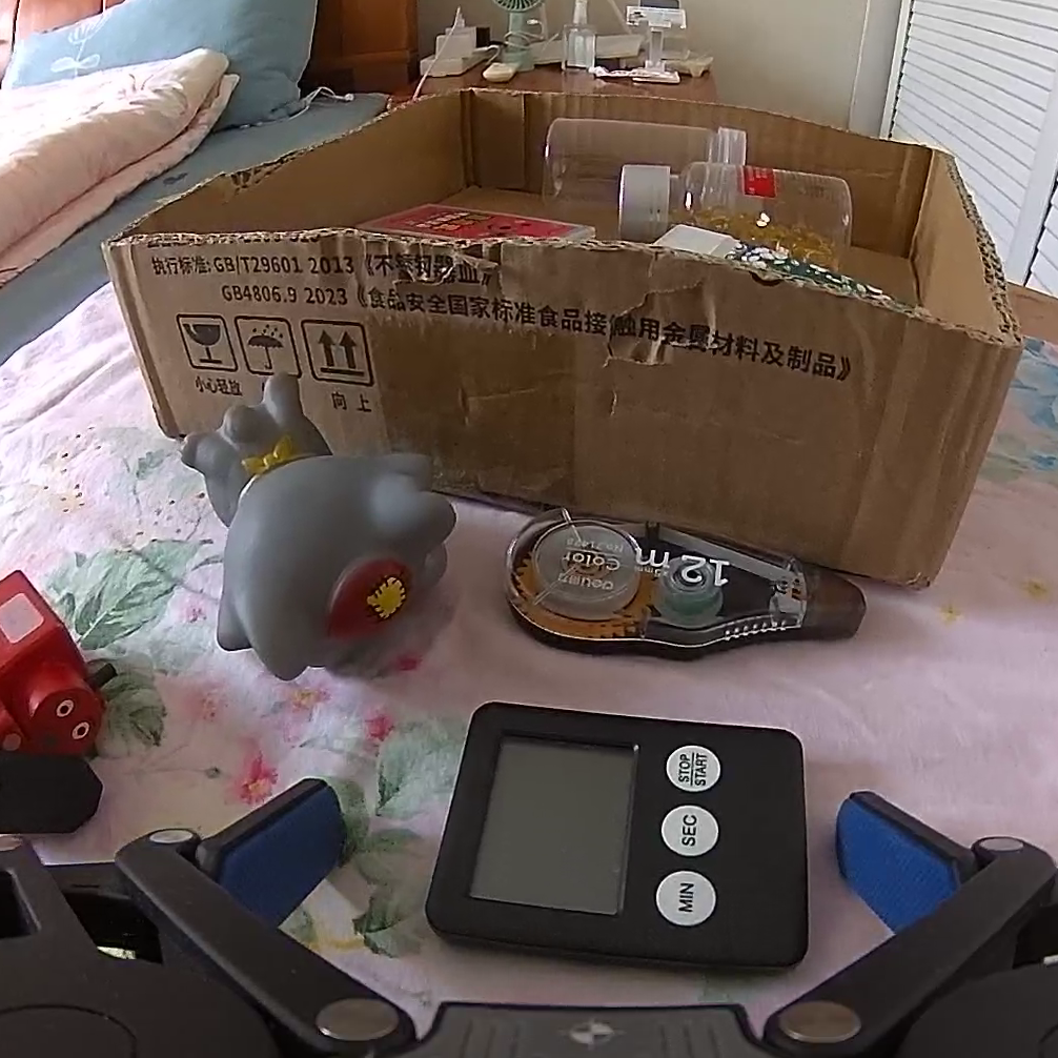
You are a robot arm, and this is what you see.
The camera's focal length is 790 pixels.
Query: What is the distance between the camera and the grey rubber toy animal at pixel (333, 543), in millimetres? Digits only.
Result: 153
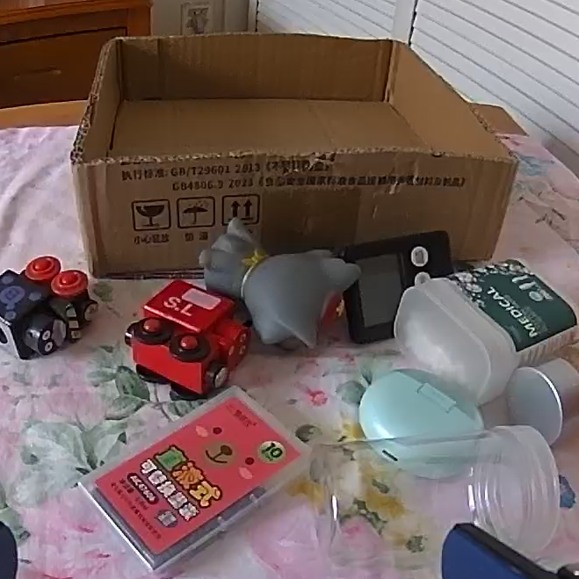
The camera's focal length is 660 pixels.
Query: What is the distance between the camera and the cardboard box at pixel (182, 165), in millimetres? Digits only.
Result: 322
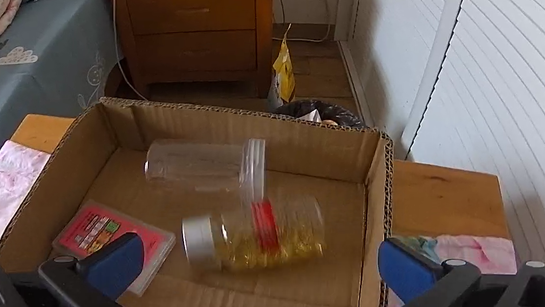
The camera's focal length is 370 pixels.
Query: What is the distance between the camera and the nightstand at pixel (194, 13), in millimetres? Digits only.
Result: 976
